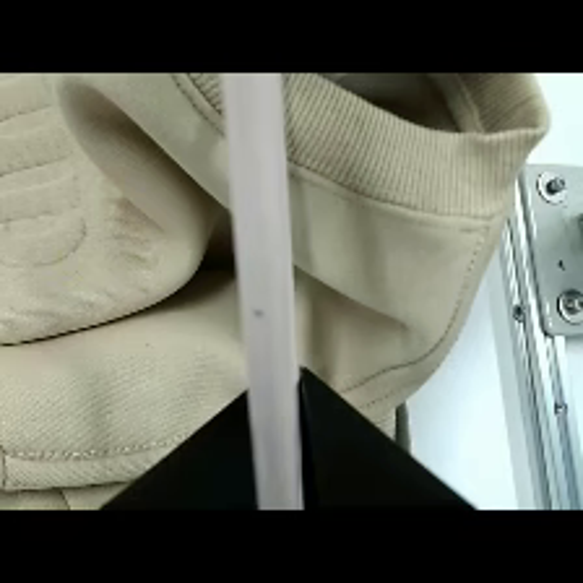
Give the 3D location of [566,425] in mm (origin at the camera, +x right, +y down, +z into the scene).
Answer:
(161, 68, 342)

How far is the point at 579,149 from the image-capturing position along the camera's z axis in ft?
1.271

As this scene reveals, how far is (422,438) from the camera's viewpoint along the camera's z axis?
0.326 m

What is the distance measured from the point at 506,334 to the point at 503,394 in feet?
0.110

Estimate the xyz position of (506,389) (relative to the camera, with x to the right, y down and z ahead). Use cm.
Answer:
(12.9, 4.8, 34.5)

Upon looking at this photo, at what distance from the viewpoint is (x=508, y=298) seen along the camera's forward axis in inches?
13.91

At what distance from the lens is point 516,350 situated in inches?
13.73

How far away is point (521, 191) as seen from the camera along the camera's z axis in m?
0.355

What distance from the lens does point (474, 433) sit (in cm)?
33.5

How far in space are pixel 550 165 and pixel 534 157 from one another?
0.75 inches

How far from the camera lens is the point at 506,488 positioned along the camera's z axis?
1.098 ft

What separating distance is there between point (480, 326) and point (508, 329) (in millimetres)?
17

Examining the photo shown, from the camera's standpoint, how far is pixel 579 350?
361 mm

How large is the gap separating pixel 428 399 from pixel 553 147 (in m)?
0.179

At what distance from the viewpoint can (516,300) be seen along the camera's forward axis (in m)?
0.351

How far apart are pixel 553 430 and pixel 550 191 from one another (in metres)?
0.134

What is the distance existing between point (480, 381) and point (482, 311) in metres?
0.040

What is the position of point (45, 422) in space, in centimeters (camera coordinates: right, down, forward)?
(-7.6, 4.1, 20.9)
